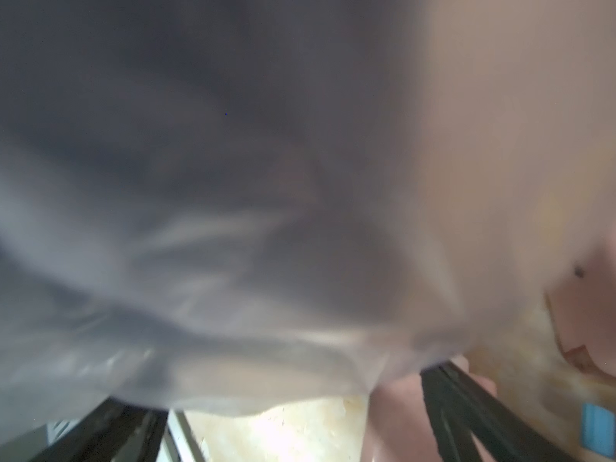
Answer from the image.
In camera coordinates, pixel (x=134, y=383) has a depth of 3.1 inches.
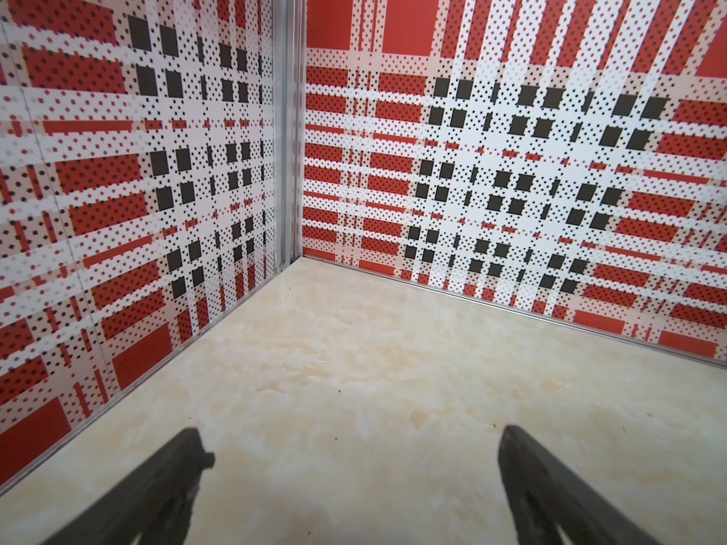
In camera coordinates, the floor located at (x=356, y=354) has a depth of 13.7 inches.
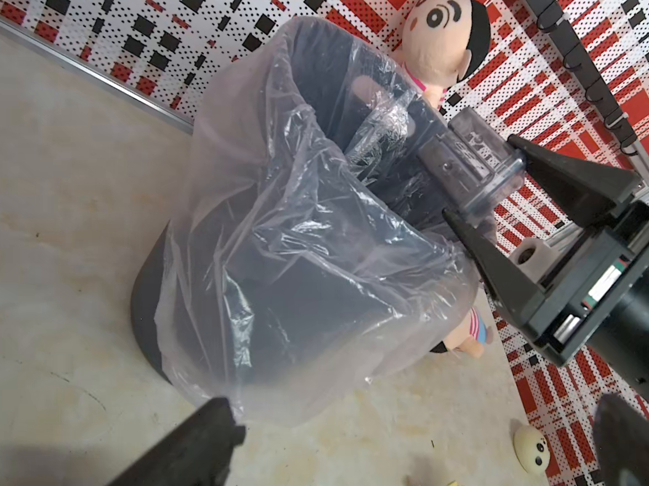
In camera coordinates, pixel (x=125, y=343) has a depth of 15.4 inches.
